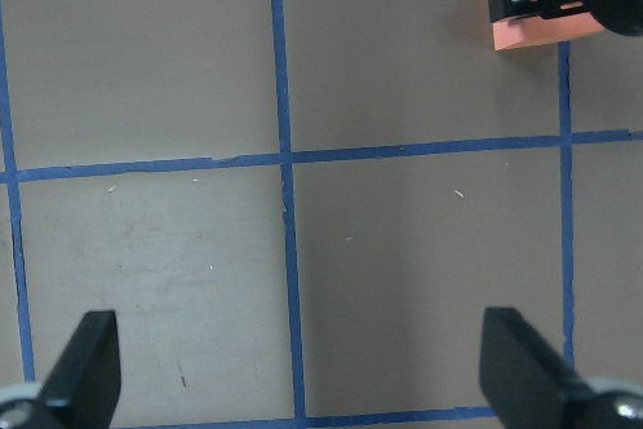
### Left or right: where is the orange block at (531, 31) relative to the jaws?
Right, judging by the image.

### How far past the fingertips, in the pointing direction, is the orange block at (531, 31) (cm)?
Still 32.4 centimetres.

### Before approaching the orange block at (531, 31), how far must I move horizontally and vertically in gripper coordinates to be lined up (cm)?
The gripper should go 18.9 centimetres to the right and 8.3 centimetres up.

